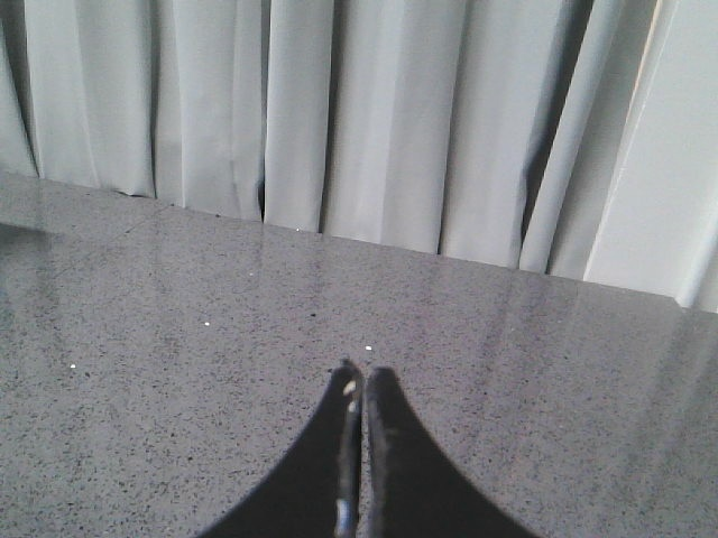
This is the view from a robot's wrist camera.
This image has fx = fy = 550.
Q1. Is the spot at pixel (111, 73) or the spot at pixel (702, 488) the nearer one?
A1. the spot at pixel (702, 488)

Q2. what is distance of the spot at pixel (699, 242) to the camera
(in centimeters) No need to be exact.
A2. around 67 cm

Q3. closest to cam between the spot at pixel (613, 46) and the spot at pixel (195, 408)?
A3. the spot at pixel (195, 408)

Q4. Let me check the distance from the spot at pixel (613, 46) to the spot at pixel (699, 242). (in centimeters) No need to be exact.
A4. around 26 cm

